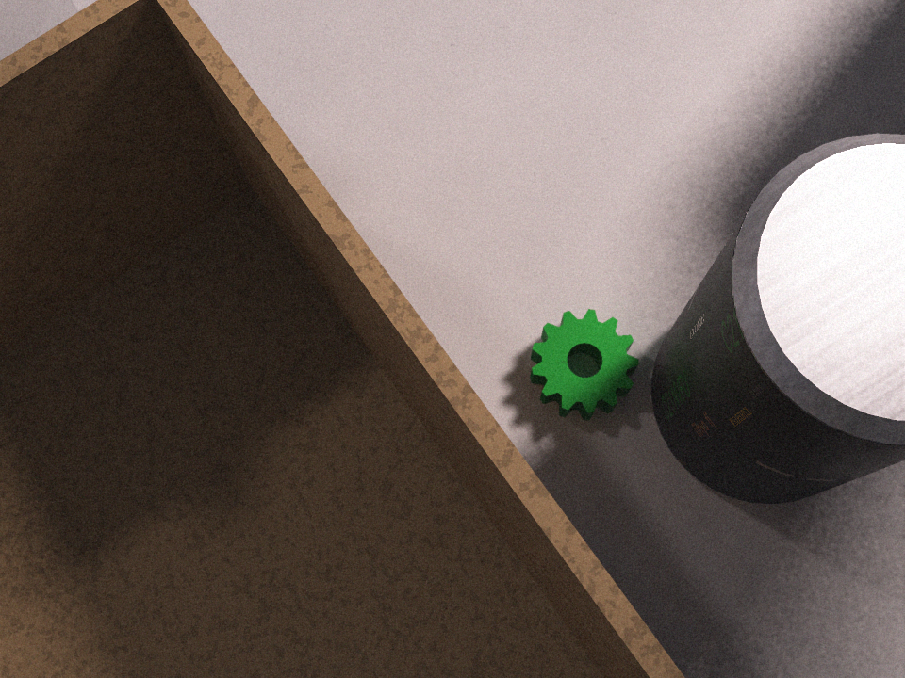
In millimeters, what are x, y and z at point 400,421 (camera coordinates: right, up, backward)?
(-16, -25, -346)

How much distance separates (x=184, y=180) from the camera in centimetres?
33.2

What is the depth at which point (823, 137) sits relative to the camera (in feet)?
1.21

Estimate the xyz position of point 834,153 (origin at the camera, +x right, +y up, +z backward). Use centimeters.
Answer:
(7.9, 3.8, -23.7)

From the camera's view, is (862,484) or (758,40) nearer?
(862,484)

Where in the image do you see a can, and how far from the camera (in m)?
(797, 333), 0.227 m

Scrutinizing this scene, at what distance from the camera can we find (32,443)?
34.6 cm

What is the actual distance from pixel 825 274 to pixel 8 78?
176 millimetres

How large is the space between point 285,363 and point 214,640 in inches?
3.29

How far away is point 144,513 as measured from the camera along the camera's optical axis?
0.34 metres

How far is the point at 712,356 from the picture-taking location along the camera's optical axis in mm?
260

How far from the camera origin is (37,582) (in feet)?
1.10

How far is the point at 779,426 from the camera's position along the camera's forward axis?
0.807 ft

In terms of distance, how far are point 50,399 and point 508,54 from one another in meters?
0.18

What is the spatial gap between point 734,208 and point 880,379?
14.6 cm

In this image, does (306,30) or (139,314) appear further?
(306,30)

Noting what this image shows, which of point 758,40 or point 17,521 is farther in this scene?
point 758,40

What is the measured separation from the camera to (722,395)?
10.40 inches
